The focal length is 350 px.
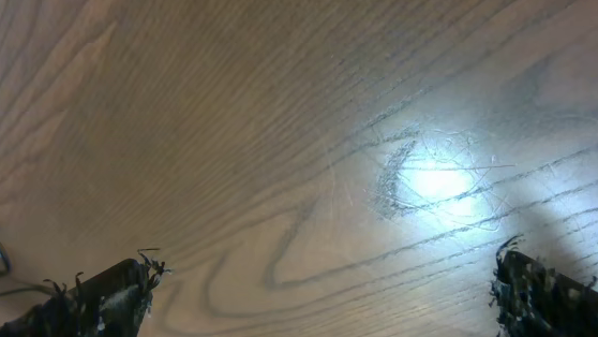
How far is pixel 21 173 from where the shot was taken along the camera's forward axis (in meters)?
0.37

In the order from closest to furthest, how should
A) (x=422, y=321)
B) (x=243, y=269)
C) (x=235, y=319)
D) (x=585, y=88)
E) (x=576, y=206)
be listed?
(x=585, y=88)
(x=576, y=206)
(x=422, y=321)
(x=243, y=269)
(x=235, y=319)

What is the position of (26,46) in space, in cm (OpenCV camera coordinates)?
(-21.6, -9.6, 28.1)

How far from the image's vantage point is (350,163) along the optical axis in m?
0.23

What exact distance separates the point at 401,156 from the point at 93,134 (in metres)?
0.25

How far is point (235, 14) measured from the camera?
20.7 centimetres

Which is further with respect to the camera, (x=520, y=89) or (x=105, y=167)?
(x=105, y=167)

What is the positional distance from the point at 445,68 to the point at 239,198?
17.3cm

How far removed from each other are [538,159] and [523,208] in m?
0.03

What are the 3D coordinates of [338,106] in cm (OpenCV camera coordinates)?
(2.4, -3.7, 21.0)

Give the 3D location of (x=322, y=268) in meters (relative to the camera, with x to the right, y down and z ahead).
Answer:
(0.019, 0.080, 0.279)

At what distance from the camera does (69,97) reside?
0.29 m

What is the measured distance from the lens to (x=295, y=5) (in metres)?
0.19

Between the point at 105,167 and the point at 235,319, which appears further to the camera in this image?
the point at 235,319

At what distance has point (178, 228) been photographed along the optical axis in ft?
1.05

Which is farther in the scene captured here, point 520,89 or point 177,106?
point 177,106

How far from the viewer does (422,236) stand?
231 mm

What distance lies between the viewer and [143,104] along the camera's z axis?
0.27 meters

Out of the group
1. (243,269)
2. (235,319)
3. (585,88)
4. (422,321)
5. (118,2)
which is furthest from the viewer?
(235,319)

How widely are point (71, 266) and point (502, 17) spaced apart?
0.49 m

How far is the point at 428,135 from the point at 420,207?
0.05m

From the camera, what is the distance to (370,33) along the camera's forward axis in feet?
0.60

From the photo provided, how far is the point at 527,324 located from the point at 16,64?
14.98 inches
